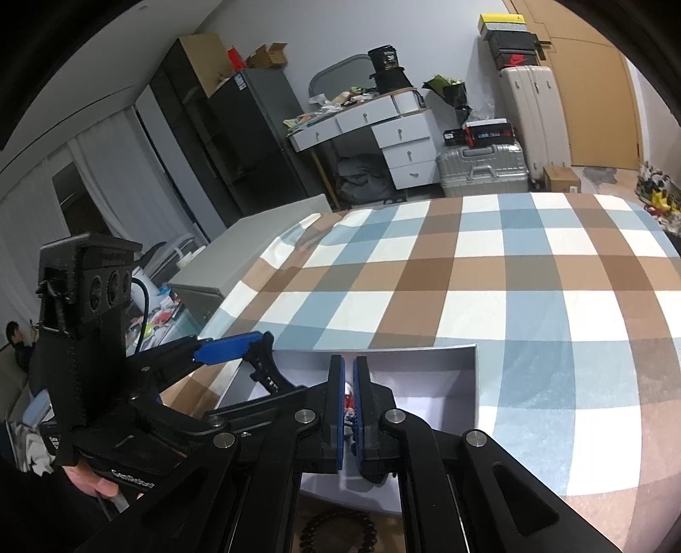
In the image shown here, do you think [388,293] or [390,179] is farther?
[390,179]

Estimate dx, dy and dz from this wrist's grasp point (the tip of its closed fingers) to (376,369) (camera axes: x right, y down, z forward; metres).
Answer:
(0.019, 0.015, 0.047)

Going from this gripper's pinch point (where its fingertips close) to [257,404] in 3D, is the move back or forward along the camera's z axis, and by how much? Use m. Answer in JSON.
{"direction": "back", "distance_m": 0.027}

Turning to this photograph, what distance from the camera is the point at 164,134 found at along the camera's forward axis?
6.404 ft

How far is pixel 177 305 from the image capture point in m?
0.838

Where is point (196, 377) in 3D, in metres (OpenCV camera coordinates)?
(-0.218, 0.119, 0.322)

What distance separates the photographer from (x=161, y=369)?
139 millimetres

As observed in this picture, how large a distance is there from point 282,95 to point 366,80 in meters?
0.691

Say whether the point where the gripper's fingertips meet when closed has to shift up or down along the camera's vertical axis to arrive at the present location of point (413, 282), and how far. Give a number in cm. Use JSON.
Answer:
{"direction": "up", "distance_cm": 5.2}

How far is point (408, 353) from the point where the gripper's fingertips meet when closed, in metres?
0.045

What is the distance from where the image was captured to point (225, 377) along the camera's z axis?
298 millimetres

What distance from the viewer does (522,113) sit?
2.893 feet

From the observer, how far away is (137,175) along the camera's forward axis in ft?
7.139

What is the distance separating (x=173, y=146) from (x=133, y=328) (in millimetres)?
2315

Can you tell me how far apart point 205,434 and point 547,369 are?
22.2cm

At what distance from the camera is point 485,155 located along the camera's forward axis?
3.304 feet

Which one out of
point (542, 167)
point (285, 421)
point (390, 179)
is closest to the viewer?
point (285, 421)

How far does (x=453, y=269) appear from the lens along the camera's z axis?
0.947ft

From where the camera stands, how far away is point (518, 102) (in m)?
0.849

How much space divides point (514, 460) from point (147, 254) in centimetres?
248.2

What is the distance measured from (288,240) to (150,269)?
54.87 inches

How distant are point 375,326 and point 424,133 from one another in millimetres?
1461

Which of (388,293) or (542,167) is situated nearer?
(388,293)

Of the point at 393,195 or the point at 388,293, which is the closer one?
the point at 388,293

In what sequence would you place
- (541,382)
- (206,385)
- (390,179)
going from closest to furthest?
(541,382)
(206,385)
(390,179)

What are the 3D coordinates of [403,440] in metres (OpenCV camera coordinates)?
(0.017, 0.043, 0.068)

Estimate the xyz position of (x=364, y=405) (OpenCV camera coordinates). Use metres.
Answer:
(0.006, 0.038, 0.084)
